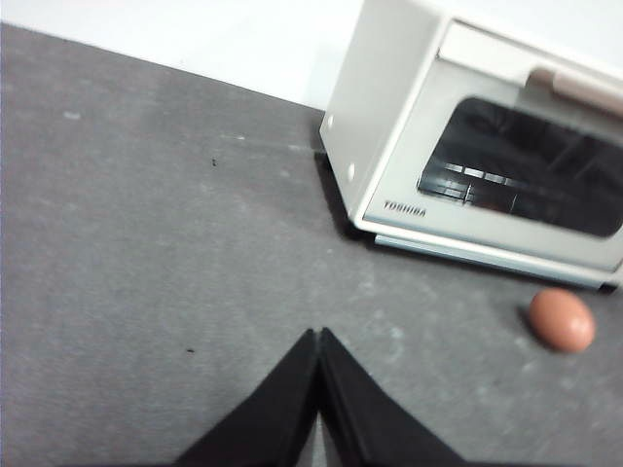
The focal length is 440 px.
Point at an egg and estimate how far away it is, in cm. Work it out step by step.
Location: (562, 319)
Opposite edges: (540, 342), (581, 301)
Apparent size = sqrt((581 - 540)**2 + (342 - 301)**2) = 58 px
Real size ~ 5.1 cm
Distance from the camera = focal length * real size / apparent size = 440 * 5.1 / 58 = 38.7 cm
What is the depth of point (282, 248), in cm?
37.5
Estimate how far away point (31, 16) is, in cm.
59.9
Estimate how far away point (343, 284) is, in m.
0.36
